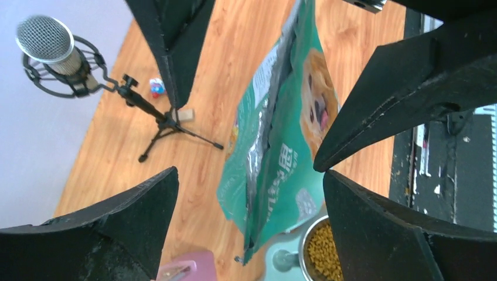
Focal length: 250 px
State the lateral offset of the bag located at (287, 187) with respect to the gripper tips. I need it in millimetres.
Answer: 31 mm right.
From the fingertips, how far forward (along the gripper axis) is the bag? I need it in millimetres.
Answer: 27 mm.
